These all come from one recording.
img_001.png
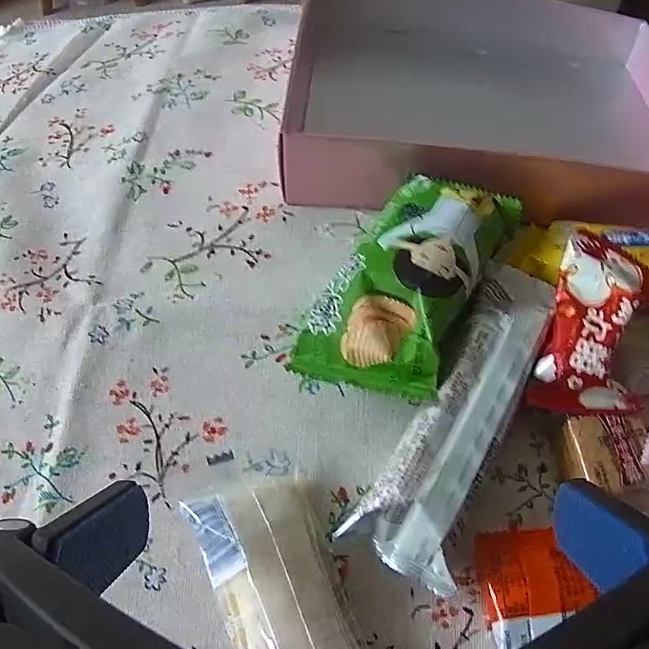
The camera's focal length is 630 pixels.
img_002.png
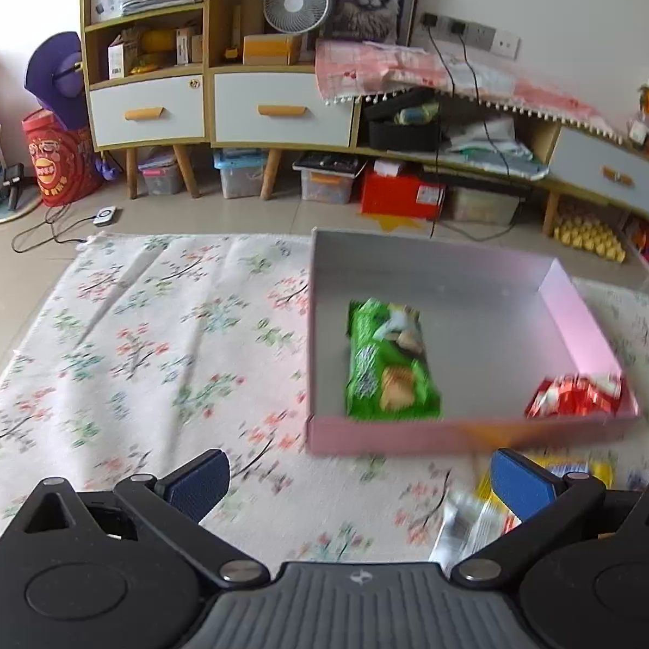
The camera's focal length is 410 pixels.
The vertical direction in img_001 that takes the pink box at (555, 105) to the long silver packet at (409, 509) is down.
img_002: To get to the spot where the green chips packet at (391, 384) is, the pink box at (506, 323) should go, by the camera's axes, 4.8 in to the left, 1.9 in down and 5.2 in back.
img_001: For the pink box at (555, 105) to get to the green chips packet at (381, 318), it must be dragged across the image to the left.
